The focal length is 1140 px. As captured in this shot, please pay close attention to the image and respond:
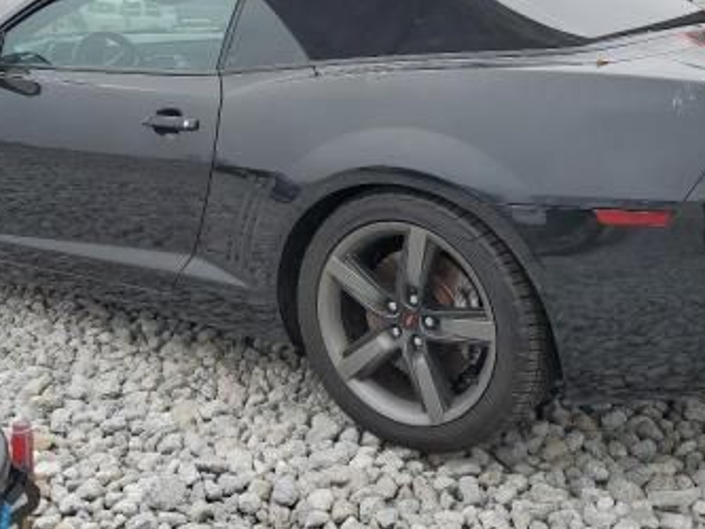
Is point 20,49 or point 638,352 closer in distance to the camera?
point 638,352

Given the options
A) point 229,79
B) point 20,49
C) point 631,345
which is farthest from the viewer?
point 20,49

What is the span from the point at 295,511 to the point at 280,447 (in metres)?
0.33

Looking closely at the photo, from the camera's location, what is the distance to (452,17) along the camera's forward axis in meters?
3.15

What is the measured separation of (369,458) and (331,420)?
274mm

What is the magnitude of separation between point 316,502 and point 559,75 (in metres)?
1.27

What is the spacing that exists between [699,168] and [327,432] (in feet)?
4.41

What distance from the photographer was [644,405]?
11.3 ft

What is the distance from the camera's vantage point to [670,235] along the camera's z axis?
2679 mm

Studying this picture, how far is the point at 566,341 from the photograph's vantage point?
2845 mm

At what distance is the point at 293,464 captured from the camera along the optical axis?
3.22 m

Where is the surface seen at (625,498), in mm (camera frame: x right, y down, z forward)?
(710, 608, 3001)

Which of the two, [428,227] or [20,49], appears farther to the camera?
[20,49]

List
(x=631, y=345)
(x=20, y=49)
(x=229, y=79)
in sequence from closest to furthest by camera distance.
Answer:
1. (x=631, y=345)
2. (x=229, y=79)
3. (x=20, y=49)

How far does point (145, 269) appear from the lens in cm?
363

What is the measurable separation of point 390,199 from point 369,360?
1.60 feet

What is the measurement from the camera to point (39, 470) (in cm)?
326

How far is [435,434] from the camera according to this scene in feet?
10.2

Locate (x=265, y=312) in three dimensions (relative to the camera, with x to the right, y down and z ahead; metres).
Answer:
(-0.26, 0.14, 3.40)

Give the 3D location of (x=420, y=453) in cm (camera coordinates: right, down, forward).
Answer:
(19, 53, 321)

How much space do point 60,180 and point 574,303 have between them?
1.87 meters

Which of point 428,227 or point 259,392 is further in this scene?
point 259,392

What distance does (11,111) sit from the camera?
12.9 feet
